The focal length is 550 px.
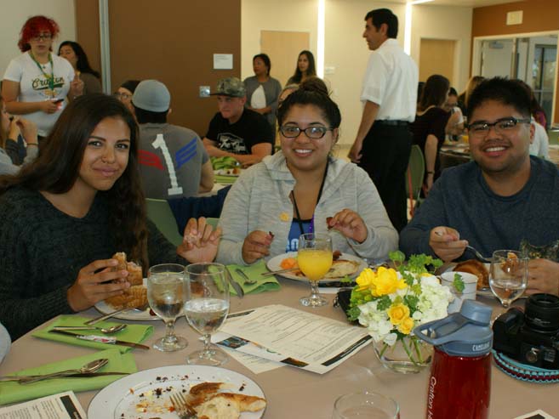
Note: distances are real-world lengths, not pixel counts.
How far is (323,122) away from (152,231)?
832 mm

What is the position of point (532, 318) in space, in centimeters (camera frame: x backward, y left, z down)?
(-118, -54, 23)

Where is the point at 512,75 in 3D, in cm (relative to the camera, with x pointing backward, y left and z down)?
(-1251, -534, -308)

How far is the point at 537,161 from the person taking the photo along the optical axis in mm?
2084

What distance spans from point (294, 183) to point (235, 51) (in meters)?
4.54

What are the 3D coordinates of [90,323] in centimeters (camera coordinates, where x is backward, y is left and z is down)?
(-147, 50, 30)

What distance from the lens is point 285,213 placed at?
2279 mm

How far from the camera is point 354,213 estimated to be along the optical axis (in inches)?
78.1

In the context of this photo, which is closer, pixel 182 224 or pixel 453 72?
pixel 182 224

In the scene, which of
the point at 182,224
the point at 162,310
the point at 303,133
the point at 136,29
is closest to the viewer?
the point at 162,310

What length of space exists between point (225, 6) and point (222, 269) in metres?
5.67

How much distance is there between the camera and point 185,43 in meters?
6.32

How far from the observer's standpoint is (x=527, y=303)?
1188 millimetres

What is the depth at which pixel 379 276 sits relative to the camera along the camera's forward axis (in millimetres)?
1123

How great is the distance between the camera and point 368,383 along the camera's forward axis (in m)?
1.18

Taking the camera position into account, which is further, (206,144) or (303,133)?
(206,144)

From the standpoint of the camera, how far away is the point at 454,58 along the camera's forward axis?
13.4 metres

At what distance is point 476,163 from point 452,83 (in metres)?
12.2

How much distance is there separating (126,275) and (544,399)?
3.45ft

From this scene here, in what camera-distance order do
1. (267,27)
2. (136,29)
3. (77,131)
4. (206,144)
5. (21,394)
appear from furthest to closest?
(267,27), (136,29), (206,144), (77,131), (21,394)

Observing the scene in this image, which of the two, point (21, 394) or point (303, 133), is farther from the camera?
point (303, 133)

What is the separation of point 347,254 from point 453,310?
0.72 meters

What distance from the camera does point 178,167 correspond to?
331 centimetres
